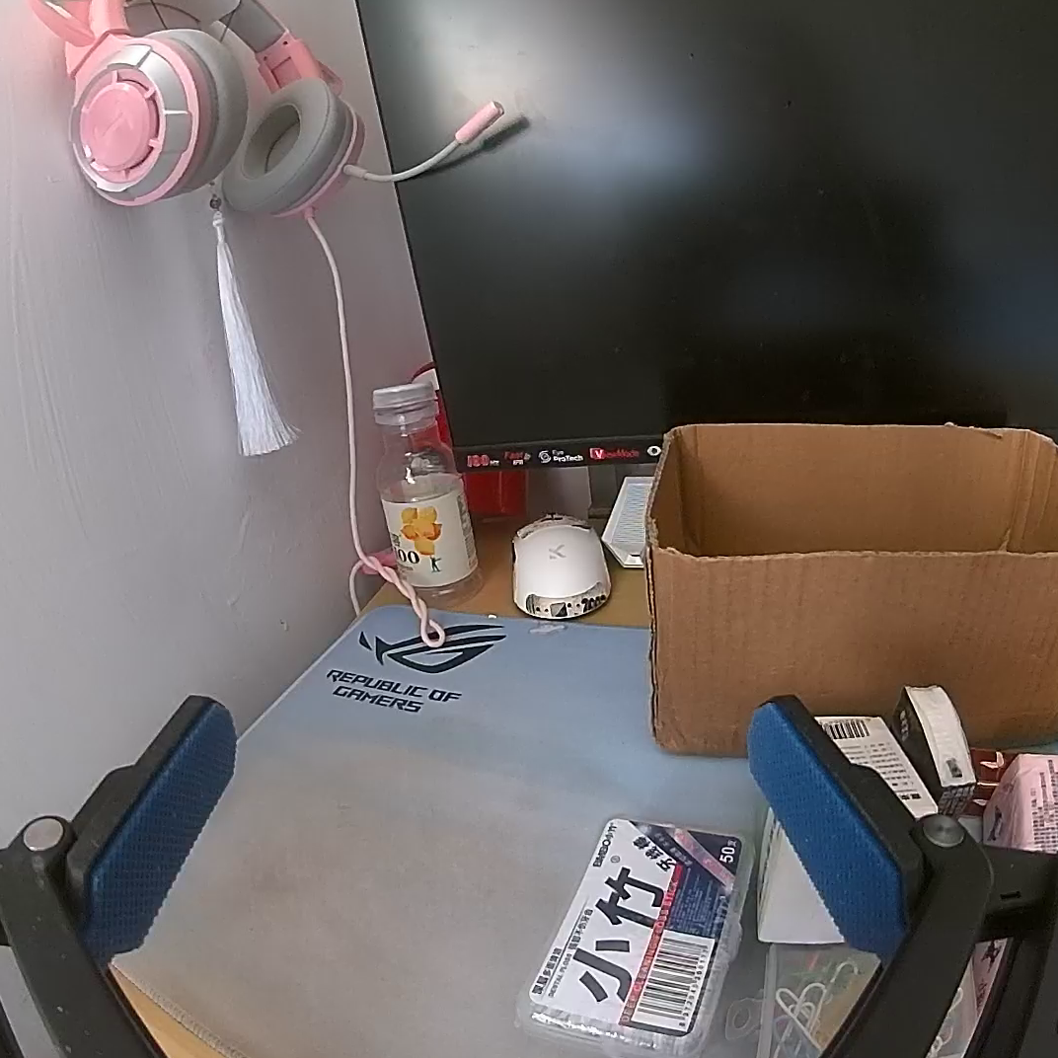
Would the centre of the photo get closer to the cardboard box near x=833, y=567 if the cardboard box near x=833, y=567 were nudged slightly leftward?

yes

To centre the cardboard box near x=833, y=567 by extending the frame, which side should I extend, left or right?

right

